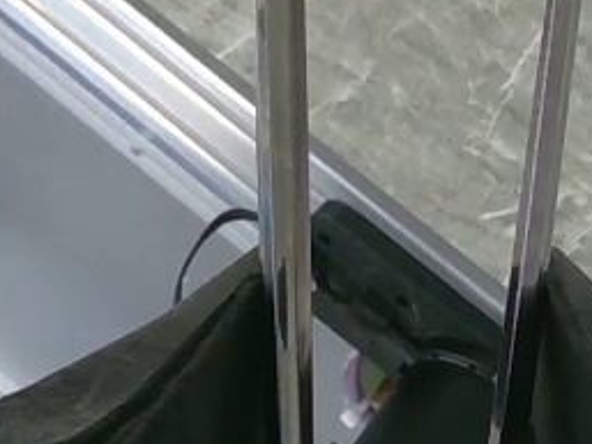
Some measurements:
> Is the spot at <51, 387> out past 20 cm from the camera? True or false?
false
> I'd like the distance from the camera to the spot at <512, 97>. Tell me briefly.
27.7 cm, roughly.
> Please determine how far apart the spot at <51, 387> and the spot at <38, 339> are. Answer in a sentence.
That's roughly 60.2 cm.
> Which is closest to the camera between the spot at <100, 3> and the spot at <501, 178>? Answer in a sentence.
The spot at <501, 178> is nearer the lens.
> What's the distance to the spot at <38, 339> from the camera position? Answer in a sentence.
I'd say 67.4 cm.
